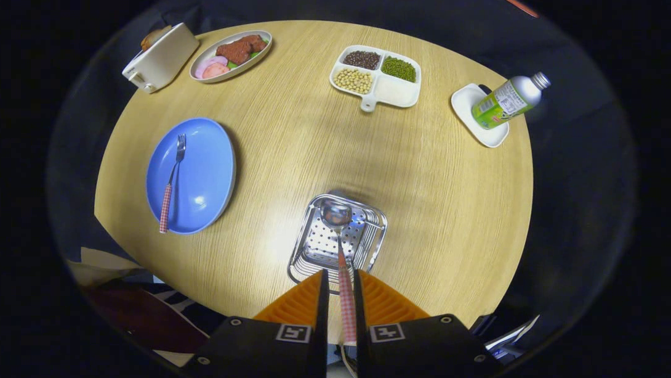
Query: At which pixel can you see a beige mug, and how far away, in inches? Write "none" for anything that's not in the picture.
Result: none
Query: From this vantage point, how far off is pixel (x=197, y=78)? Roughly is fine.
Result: About 11in
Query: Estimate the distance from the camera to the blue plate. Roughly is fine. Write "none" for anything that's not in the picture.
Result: About 10in
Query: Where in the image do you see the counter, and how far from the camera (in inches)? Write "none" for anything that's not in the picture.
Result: (x=434, y=194), 11in
